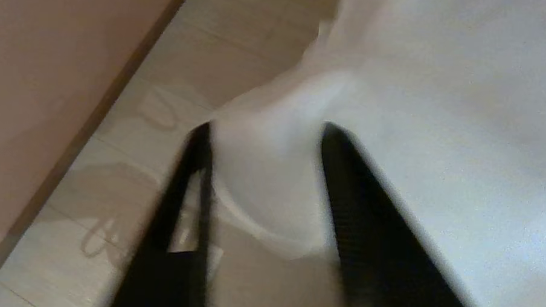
| the pale floor @ (135, 184) distance from viewpoint | 897mm |
| the surface at (58, 28) distance from viewpoint | 688mm |
| the surface at (167, 78) distance from viewpoint | 976mm |
| the surface at (172, 81) distance from viewpoint | 975mm |
| the surface at (4, 123) distance from viewpoint | 671mm |
